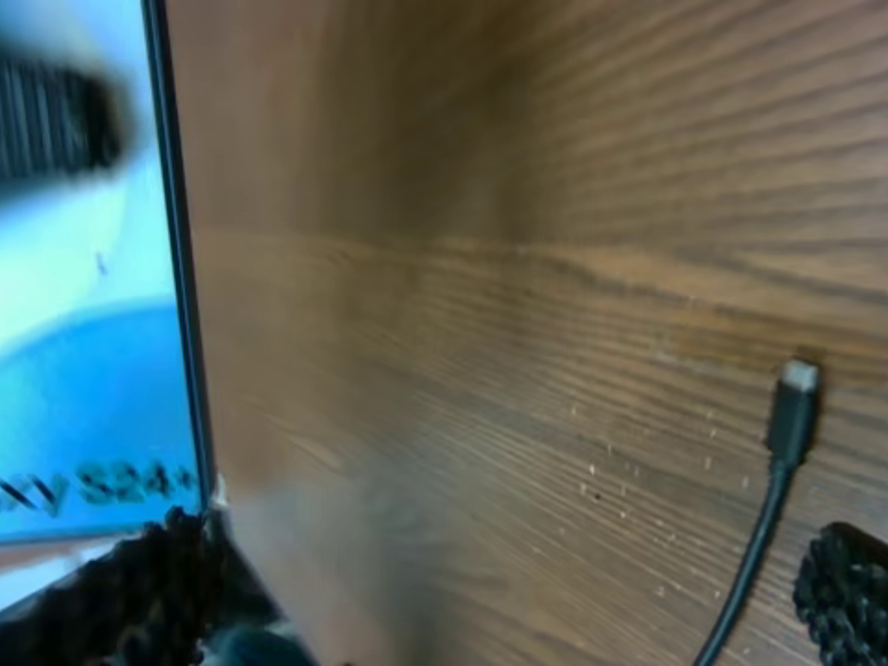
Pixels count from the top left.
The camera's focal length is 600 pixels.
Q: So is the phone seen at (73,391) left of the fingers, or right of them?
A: left
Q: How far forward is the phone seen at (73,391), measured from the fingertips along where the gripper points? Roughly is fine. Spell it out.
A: forty millimetres
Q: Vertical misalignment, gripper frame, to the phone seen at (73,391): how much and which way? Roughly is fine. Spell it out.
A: up five millimetres
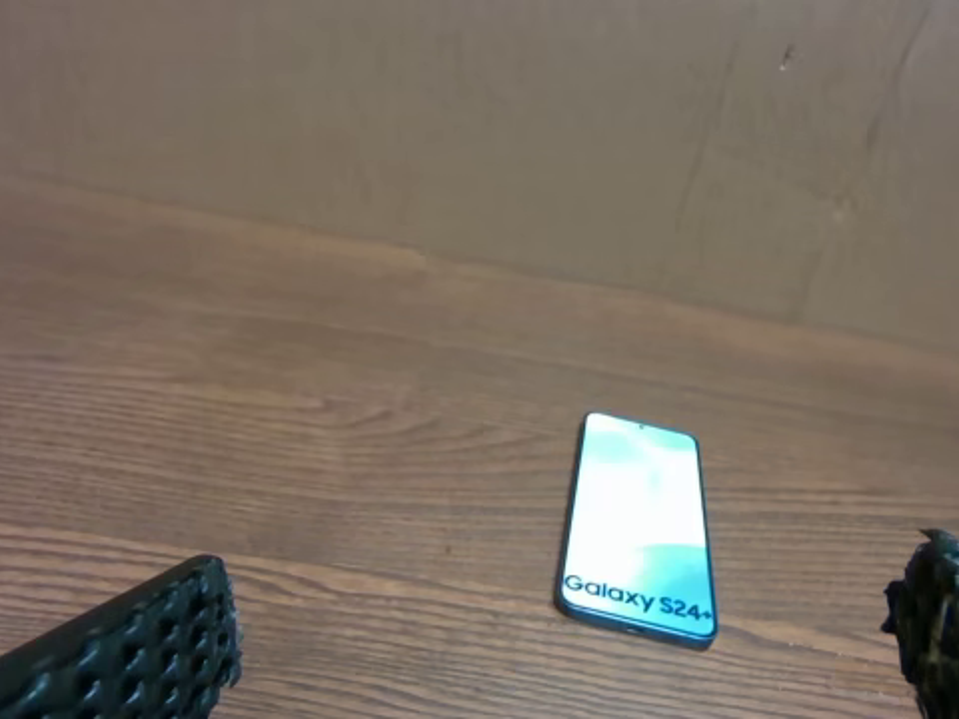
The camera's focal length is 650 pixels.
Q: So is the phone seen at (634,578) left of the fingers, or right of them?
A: right
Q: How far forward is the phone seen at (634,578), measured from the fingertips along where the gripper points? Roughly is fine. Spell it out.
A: one hundred fifty-seven millimetres
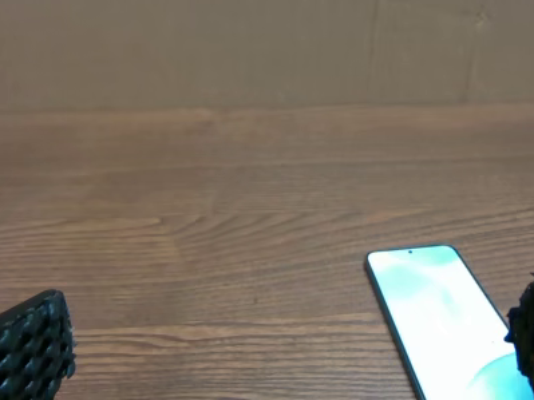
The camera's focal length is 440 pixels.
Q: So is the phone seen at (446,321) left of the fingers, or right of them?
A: right
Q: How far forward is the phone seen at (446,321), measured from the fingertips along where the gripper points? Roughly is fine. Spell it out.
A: one hundred forty-five millimetres
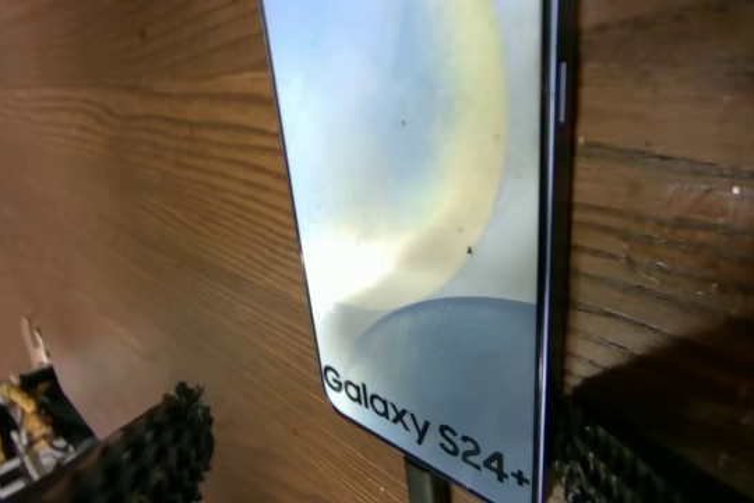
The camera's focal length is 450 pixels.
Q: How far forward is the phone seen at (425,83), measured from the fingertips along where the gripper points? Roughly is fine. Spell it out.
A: twenty-one millimetres
